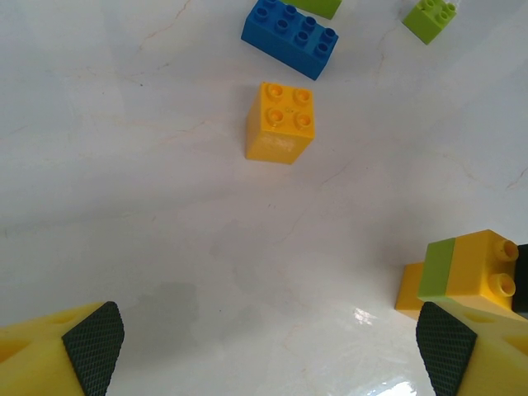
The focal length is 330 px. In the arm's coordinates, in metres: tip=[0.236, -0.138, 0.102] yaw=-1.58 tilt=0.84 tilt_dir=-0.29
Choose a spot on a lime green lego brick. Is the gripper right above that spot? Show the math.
Lime green lego brick: at (437, 264)
Spot straight below the gripper: (221, 317)
Offset right in the image ≈ 0.106 m
Offset up in the image ≈ 0.025 m
Image right, in the arm's axes = (cos(yaw), sin(yaw)) = (cos(-1.58), sin(-1.58)) = (-0.009, -1.000)
Image up, in the arm's axes = (-sin(yaw), cos(yaw)) = (1.000, -0.009)
Move = offset right · image right + offset up · image up = 0.106 · (-0.009, -1.000) + 0.025 · (1.000, -0.009) = (0.024, -0.106) m
New position = tip + move = (0.236, -0.138) + (0.024, -0.106) = (0.260, -0.244) m
Distance to move = √(0.024² + (-0.106)²) = 0.109 m
Lined up (within 0.02 m)? 0.109 ≥ 0.02, so no
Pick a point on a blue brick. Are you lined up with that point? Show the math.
Blue brick: at (290, 36)
Spot straight below the gripper: (221, 317)
Offset right in the image ≈ 0.037 m
Offset up in the image ≈ 0.183 m
Image right, in the arm's axes = (cos(yaw), sin(yaw)) = (cos(-1.58), sin(-1.58)) = (-0.009, -1.000)
Image up, in the arm's axes = (-sin(yaw), cos(yaw)) = (1.000, -0.009)
Move = offset right · image right + offset up · image up = 0.037 · (-0.009, -1.000) + 0.183 · (1.000, -0.009) = (0.183, -0.039) m
New position = tip + move = (0.236, -0.138) + (0.183, -0.039) = (0.419, -0.177) m
Distance to move = √(0.183² + (-0.039)²) = 0.187 m
Lined up (within 0.02 m)? 0.187 ≥ 0.02, so no
